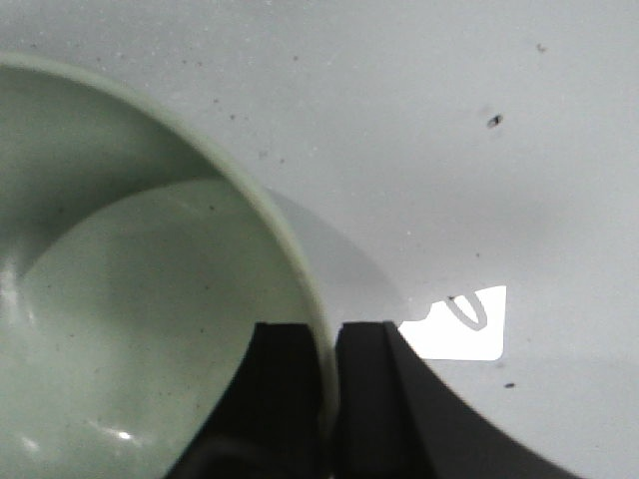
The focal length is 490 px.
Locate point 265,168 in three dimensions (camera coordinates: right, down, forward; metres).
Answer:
(-0.016, -0.018, 0.151)

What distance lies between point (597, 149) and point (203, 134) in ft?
0.380

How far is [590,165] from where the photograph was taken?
0.472 feet

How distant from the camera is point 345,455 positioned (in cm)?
7.7

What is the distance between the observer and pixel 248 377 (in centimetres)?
9.1

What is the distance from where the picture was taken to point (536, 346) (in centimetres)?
15.5

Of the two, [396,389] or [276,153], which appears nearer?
[396,389]

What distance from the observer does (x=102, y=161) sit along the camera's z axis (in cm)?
14.2

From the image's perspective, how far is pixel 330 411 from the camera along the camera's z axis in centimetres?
9.2

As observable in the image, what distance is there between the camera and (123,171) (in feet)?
0.477

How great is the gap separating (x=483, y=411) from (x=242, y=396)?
10.5 centimetres

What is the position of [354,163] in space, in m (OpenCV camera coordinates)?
(0.012, -0.020, 0.149)

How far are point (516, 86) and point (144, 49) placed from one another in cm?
10.9

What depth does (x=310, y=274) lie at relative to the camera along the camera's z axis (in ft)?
0.509

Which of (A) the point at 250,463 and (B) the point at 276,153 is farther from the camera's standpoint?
(B) the point at 276,153

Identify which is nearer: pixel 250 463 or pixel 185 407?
pixel 250 463

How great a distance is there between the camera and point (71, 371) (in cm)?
15.9

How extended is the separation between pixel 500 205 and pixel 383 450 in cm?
9.3

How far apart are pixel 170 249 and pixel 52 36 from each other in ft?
0.237

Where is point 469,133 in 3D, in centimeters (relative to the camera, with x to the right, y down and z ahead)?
(4.5, -2.8, 14.5)

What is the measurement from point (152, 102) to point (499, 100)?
0.102 meters
